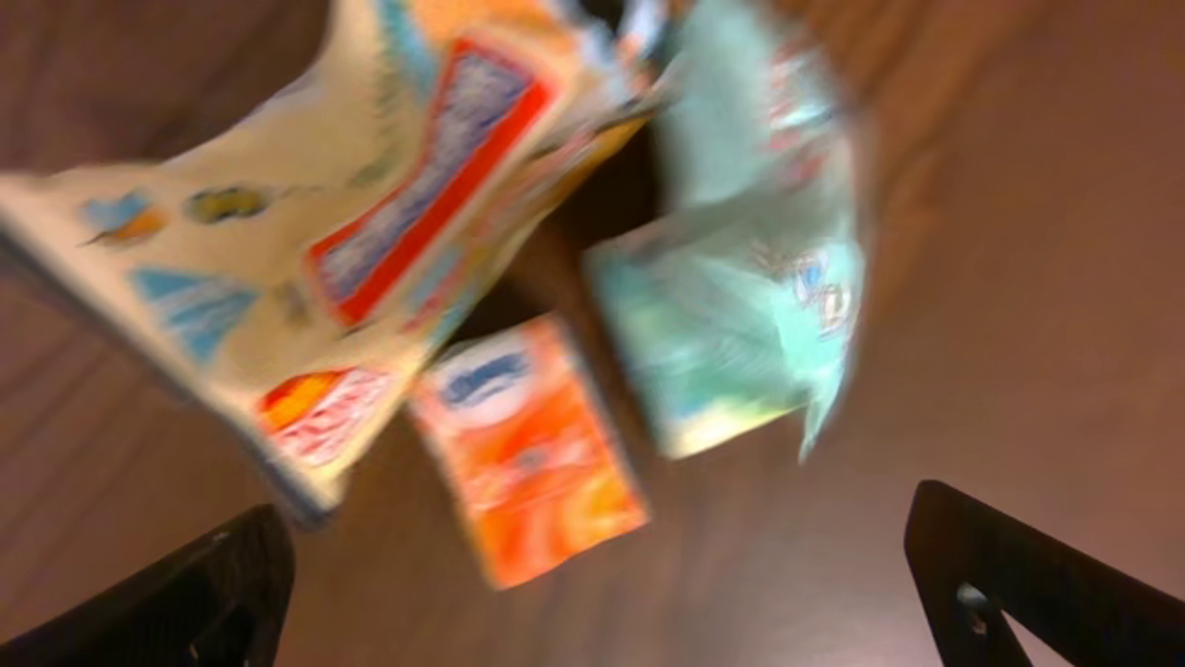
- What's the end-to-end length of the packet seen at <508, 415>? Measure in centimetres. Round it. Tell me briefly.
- Looks like 7 centimetres.
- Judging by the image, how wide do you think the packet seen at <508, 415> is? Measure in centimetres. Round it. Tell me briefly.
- 5 centimetres wide.
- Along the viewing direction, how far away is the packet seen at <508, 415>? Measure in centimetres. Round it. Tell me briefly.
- Estimated at 18 centimetres.
